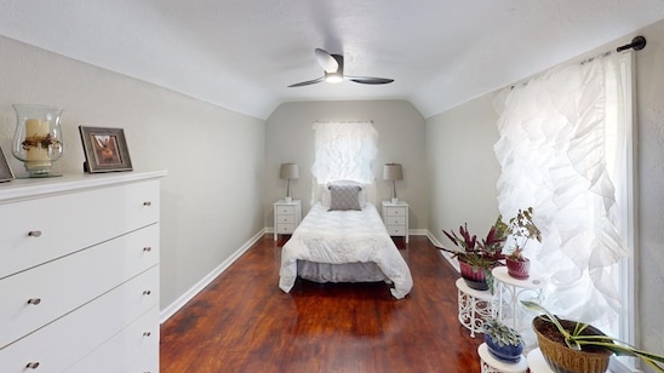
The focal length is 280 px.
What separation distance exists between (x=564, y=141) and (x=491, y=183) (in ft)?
3.61

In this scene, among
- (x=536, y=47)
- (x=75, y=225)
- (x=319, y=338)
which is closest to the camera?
(x=75, y=225)

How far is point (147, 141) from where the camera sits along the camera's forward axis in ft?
7.40

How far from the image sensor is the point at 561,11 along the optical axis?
4.81 ft

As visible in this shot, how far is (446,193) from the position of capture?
3.97 m

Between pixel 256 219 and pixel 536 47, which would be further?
pixel 256 219

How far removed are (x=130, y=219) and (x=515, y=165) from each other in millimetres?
2566

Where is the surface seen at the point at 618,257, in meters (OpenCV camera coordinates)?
(1.37, 0.34, 1.34)

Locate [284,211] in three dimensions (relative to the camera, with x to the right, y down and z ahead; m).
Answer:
(-0.81, 0.42, 4.79)

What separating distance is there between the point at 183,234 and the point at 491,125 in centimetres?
314

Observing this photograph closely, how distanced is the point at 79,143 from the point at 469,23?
8.53 feet

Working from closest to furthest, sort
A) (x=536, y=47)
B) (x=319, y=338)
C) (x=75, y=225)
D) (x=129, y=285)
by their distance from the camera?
(x=75, y=225) < (x=129, y=285) < (x=536, y=47) < (x=319, y=338)

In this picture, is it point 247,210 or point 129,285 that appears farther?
point 247,210

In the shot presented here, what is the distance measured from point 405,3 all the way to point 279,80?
1987 mm

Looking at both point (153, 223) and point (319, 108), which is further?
point (319, 108)

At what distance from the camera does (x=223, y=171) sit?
11.8 feet

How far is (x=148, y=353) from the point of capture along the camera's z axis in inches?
64.7

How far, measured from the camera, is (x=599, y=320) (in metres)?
1.52

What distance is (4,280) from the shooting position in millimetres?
957

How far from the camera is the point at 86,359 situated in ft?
4.13

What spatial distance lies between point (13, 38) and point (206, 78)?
1425 mm

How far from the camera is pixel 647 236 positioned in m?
1.28

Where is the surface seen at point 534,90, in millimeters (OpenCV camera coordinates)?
(1409, -669, 1946)
